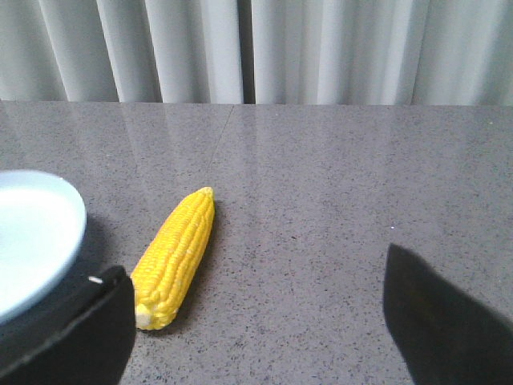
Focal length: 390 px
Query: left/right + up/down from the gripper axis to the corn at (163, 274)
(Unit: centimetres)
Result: 7.7cm left, 10.9cm down
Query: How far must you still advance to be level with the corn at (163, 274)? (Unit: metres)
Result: 0.173m
